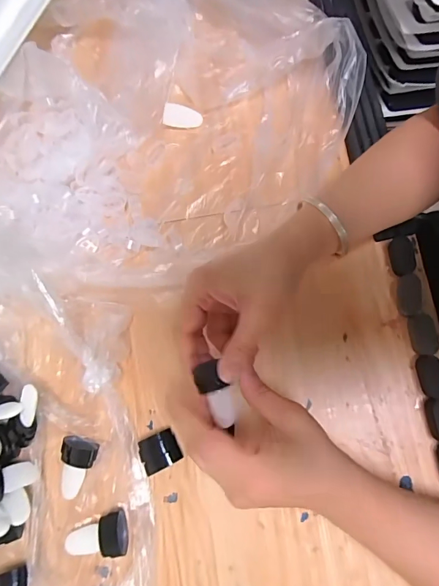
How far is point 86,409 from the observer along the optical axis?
0.38 m

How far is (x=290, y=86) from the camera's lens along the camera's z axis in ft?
1.33

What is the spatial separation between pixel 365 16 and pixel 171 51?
271 mm

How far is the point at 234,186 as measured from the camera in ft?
1.31

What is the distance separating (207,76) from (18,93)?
213 millimetres

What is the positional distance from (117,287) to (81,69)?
304 millimetres

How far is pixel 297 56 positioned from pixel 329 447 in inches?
14.95

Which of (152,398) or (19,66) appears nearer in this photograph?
(152,398)

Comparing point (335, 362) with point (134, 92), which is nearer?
point (335, 362)

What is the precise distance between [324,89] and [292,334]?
0.27 meters

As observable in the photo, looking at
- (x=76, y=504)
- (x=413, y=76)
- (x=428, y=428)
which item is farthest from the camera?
(x=413, y=76)

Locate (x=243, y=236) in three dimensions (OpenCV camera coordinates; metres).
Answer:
(0.028, -0.059, 0.369)

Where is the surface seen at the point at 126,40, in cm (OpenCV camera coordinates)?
(-10.3, -29.6, 43.4)

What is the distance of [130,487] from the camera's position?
35.5 cm

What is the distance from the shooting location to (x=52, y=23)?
1.498ft

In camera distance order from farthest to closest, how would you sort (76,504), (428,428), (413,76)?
1. (413,76)
2. (76,504)
3. (428,428)

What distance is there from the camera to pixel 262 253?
0.26 meters

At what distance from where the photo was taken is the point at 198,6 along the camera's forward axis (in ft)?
1.43

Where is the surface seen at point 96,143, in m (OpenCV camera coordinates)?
(-0.127, -0.164, 0.415)

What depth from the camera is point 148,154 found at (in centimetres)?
42.1

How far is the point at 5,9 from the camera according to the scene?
0.43 m

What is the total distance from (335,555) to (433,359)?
0.606ft
